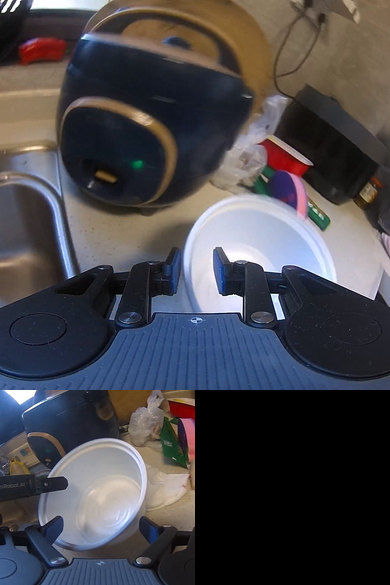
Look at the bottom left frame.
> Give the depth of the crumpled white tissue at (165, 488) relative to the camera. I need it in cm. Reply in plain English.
The crumpled white tissue at (165, 488) has a depth from the camera of 21.4 cm.
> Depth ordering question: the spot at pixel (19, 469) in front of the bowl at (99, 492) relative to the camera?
nope
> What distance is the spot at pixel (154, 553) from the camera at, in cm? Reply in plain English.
The camera is separated from the spot at pixel (154, 553) by 6.1 cm.
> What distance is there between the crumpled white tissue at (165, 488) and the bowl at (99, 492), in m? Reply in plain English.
A straight line from the crumpled white tissue at (165, 488) to the bowl at (99, 492) would be 0.108 m long.
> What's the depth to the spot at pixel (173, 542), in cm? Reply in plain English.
Relative to the camera, the spot at pixel (173, 542) sits at a depth of 7.5 cm.
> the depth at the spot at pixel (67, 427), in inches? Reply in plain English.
From the viewpoint of this photo, the spot at pixel (67, 427) is 9.4 in away.
